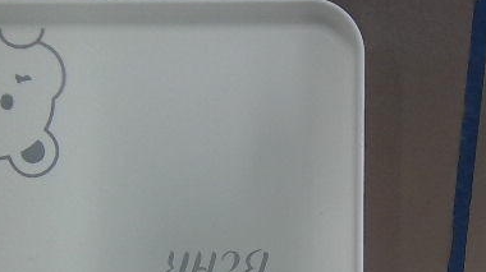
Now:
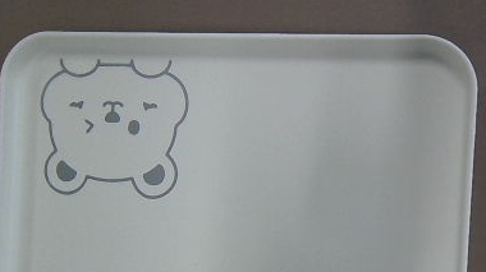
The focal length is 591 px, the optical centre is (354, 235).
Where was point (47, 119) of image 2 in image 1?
out of view
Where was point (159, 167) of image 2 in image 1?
[38, 144]
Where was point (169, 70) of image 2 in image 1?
[42, 40]
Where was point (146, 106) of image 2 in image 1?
[19, 79]
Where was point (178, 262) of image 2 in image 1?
[65, 243]
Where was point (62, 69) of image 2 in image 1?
out of view
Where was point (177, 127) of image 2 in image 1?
[54, 100]
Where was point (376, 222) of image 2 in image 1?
[271, 191]
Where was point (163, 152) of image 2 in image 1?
[41, 128]
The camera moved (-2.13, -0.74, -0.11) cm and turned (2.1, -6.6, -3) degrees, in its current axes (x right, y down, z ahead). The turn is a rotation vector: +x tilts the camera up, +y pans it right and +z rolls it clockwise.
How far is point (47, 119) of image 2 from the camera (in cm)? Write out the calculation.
Same point in image 1: out of view, so can't triangulate
Depth by eye ≈ 39.3 cm
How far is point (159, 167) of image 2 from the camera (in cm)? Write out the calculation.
Same point in image 1: (38, 144)
Lens distortion: small
With the camera's turn undone = (38, 144) rotated by (-2.1, 6.6, 3) degrees = (126, 156)
Disparity in x = 126 - 159 = -33 px
Pixels from centre = 126 - 354 = -228 px
Depth = (focal length · move right - pixels from centre · move ahead) / disparity = (591 · (-2.13) - (-228) · (-0.11)) / (-33) = (-1258.83 - 25.08) / (-33) = -1283.91 / (-33) = 38.9 cm
